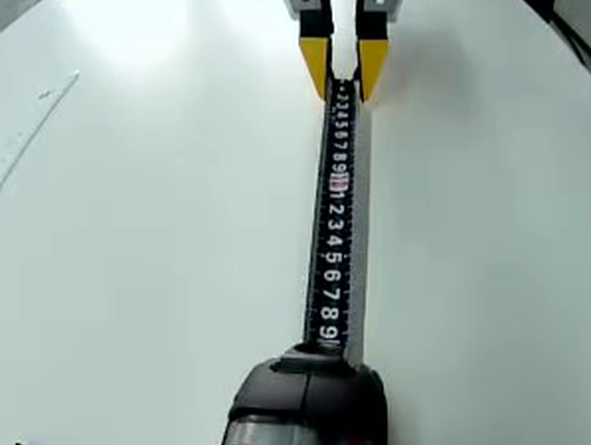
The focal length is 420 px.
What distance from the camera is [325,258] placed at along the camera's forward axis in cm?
21.3

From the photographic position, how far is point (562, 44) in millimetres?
393

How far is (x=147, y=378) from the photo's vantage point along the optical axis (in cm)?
19.0

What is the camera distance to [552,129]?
284 mm

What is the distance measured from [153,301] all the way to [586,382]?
9.18 inches

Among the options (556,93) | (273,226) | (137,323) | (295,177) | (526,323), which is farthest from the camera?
(556,93)

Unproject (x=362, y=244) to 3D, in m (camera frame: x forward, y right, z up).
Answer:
(0.223, 0.036, -0.011)

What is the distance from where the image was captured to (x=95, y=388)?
0.622 ft

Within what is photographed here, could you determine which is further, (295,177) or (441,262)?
(295,177)

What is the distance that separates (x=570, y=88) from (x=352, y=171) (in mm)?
259

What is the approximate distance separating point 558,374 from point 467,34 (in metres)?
0.37

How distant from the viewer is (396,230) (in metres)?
0.23

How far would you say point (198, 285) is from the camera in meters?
0.22

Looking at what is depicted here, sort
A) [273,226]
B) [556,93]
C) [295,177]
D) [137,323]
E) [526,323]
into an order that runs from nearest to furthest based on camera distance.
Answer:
[526,323] < [137,323] < [273,226] < [295,177] < [556,93]

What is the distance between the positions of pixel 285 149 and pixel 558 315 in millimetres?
199

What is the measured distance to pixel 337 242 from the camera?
219mm

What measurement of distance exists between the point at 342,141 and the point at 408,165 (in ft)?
0.14

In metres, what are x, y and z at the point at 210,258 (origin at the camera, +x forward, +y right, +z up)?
(0.234, -0.048, -0.019)

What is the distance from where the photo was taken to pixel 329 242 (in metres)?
0.22

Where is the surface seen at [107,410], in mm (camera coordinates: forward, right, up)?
(181, -97, -89)

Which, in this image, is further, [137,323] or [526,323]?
[137,323]

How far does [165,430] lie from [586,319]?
224 millimetres
